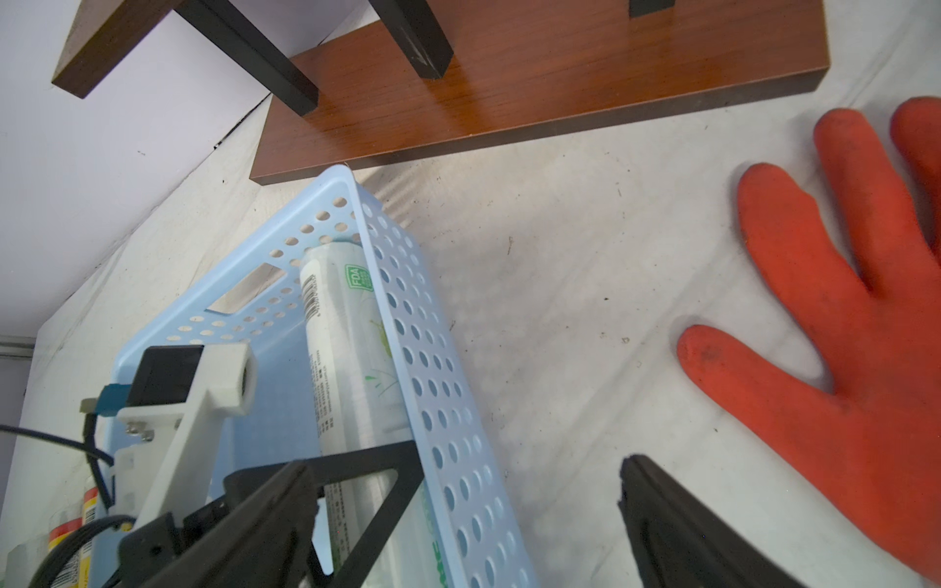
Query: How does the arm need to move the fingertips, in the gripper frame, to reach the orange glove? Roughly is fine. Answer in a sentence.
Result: Along the gripper's own axes, the orange glove is offset from the fingertips by 16 cm right, 2 cm up and 6 cm forward.
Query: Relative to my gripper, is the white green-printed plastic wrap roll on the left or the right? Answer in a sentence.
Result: For alignment with the white green-printed plastic wrap roll, the direction of travel is left.
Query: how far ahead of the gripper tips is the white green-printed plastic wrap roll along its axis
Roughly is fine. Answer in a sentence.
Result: The approach-axis offset between the TCP and the white green-printed plastic wrap roll is 8 cm.
